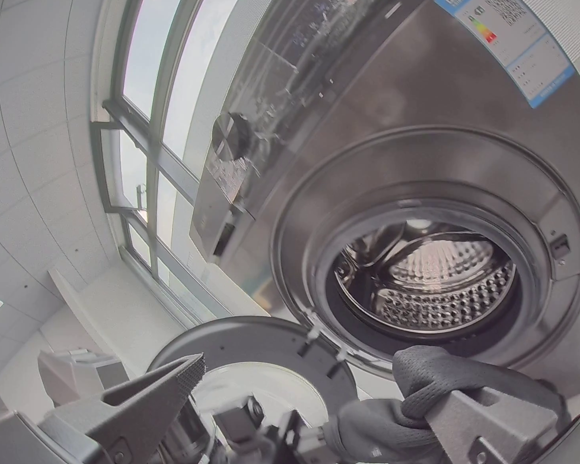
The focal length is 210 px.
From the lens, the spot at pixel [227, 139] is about 23.0 cm away.
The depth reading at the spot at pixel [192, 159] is 145.5 cm.
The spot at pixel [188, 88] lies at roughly 114.9 cm from the camera.
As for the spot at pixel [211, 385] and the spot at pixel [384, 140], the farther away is the spot at pixel [211, 385].
